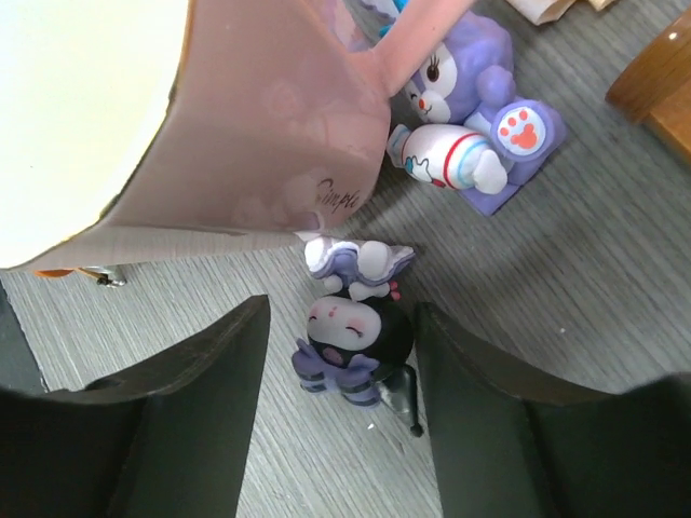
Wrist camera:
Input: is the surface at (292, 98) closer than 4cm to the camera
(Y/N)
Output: N
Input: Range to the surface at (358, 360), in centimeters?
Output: 12.8cm
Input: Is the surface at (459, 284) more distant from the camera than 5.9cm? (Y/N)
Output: Y
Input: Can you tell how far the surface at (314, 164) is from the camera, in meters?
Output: 0.091m
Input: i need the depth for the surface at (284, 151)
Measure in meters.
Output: 0.078m
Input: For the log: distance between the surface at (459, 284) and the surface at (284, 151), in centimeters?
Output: 8.9cm
